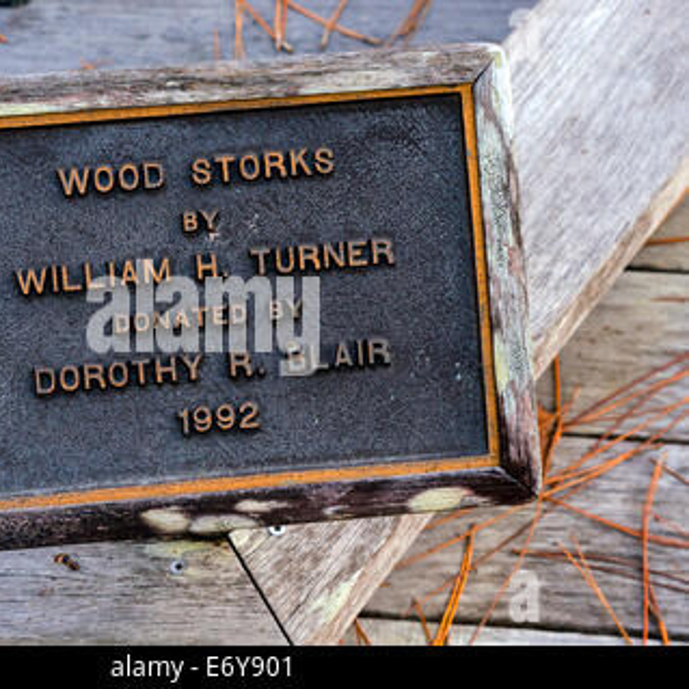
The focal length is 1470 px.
Q: Checking: how far is pixel (420, 119) from the brown pine needle on wood at pixel (644, 551) in m?
A: 0.368 meters.
Q: between the brown pine needle on wood at pixel (644, 551) and the bronze plaque which is further from camera
A: The brown pine needle on wood.
Q: So how far away from us is the pine needle at pixel (454, 595) in this picture in m?
A: 1.010 meters.
Q: distance pixel (195, 227) and the bronze plaque at pixel (204, 309)
Use m.
A: 0.046 meters.
Q: Roughly how far is the weathered wooden frame at pixel (199, 500) from the pine needle at pixel (454, 595) in the actual scene in m?
A: 0.270 meters.
Q: How long would a straight line from pixel (392, 469) to pixel (124, 404) be in m?
A: 0.155 meters.
Q: Tell me the distance between the camera and the weathered wooden frame. Use m.
A: 0.824 meters.
